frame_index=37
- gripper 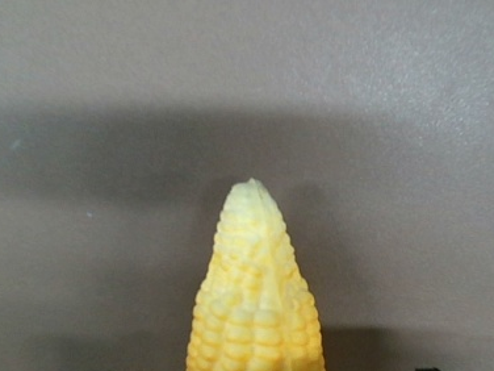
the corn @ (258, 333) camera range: 13 cm.
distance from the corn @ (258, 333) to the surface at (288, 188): 5 cm.
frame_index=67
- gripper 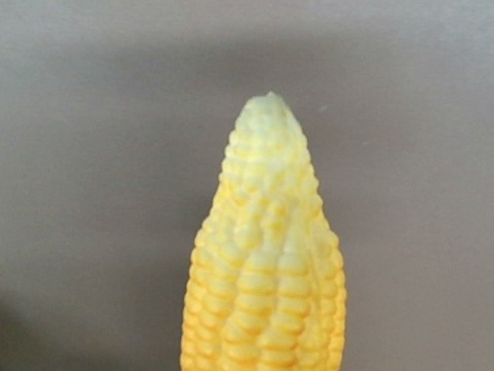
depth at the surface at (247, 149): 13 cm.
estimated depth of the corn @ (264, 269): 12 cm.
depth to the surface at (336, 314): 12 cm.
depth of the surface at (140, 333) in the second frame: 39 cm.
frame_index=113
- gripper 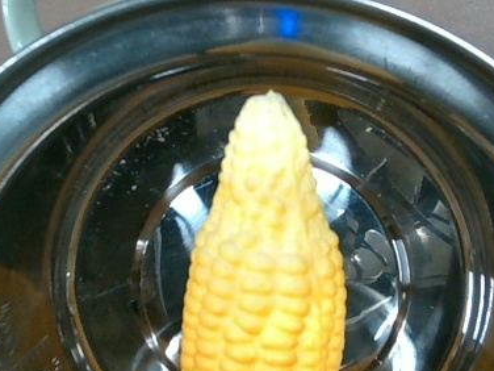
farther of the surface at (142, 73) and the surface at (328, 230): The surface at (142, 73).
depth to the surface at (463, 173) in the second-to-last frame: 30 cm.
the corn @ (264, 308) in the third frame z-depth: 11 cm.
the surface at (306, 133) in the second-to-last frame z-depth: 32 cm.
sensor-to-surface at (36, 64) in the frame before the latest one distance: 35 cm.
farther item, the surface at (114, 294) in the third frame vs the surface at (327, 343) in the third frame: The surface at (114, 294) in the third frame.
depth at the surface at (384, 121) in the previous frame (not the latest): 30 cm.
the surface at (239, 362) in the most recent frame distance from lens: 11 cm.
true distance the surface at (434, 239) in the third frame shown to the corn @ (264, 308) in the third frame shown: 14 cm.
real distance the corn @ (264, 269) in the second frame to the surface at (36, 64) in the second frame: 29 cm.
